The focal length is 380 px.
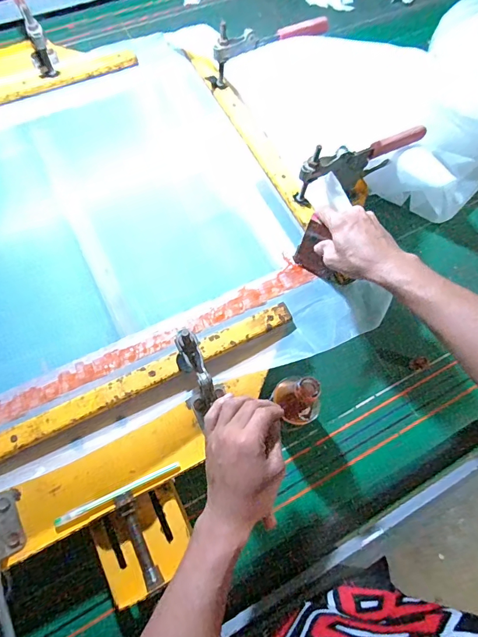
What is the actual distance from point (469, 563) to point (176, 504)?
1.336 metres

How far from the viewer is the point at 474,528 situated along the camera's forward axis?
136.5cm

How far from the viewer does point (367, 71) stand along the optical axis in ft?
2.052

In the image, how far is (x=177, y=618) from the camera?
1.078 ft

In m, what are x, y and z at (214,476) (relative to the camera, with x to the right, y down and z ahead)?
(-0.025, 0.162, 0.392)

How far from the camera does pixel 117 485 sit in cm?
49.1

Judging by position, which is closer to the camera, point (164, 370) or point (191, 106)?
point (164, 370)

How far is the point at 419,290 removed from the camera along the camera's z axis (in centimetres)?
41.6

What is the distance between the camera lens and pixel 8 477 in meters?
0.472

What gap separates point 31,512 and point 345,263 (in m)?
0.492

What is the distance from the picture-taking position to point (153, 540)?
457 mm

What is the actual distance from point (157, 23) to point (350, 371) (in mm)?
908

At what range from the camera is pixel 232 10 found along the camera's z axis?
0.902m

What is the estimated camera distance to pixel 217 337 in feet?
1.746

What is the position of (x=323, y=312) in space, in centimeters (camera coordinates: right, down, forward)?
(12.6, -0.8, 57.1)

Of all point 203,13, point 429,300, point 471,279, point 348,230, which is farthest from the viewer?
point 203,13

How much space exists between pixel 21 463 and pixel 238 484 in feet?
0.948

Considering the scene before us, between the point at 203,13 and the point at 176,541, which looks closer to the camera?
the point at 176,541

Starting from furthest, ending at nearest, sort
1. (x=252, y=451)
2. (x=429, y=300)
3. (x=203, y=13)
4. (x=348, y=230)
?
1. (x=203, y=13)
2. (x=348, y=230)
3. (x=429, y=300)
4. (x=252, y=451)

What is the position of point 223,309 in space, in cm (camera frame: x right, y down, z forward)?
(-2.3, -1.3, 56.4)

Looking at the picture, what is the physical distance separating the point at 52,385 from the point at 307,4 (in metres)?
1.026

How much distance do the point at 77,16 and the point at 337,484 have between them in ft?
3.616

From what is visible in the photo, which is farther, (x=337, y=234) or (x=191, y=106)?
(x=191, y=106)
